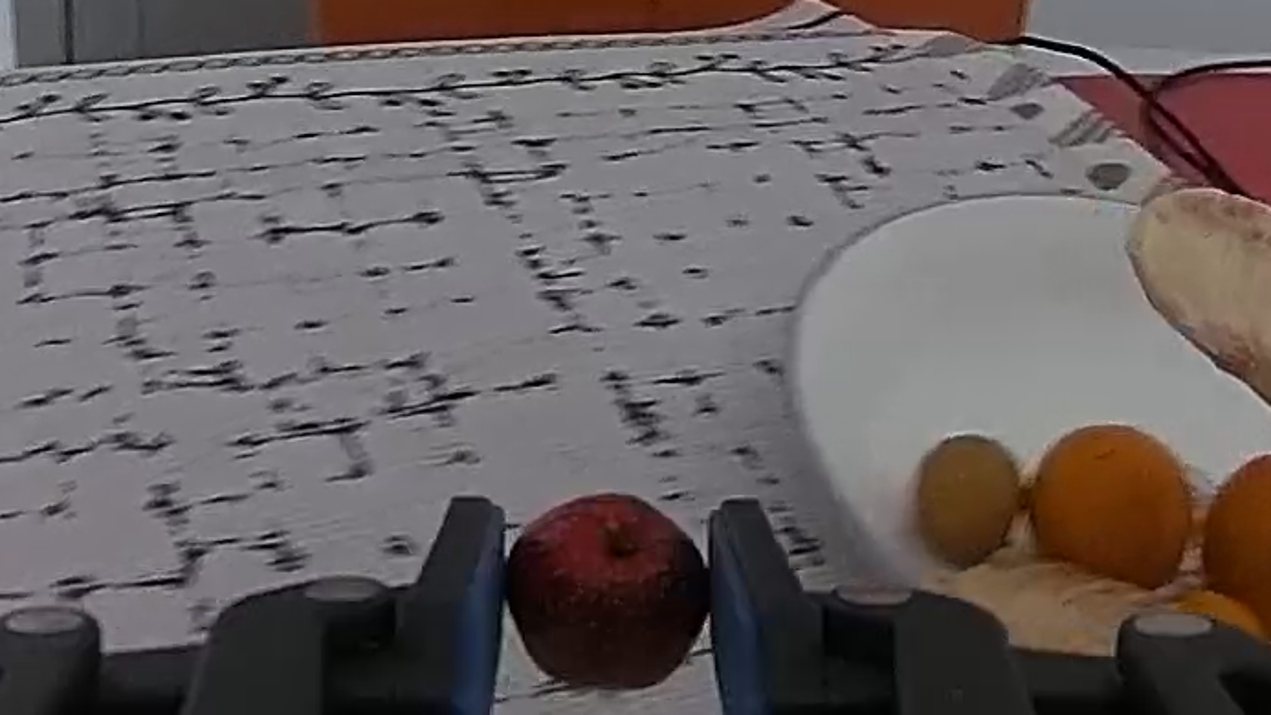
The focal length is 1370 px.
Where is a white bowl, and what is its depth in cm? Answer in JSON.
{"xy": [1009, 319], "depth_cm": 35.3}
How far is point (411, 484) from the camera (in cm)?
29.2
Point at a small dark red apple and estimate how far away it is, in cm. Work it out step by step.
Position in the image: (602, 576)
Edges: (607, 495), (607, 688)
Size in pixels = 688 - 495 = 193 px
Actual size ≈ 1.9 cm
Distance = focal length · actual size / size in pixels = 1370 · 1.9 / 193 = 13.5 cm
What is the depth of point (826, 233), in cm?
41.2
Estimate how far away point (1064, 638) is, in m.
0.237
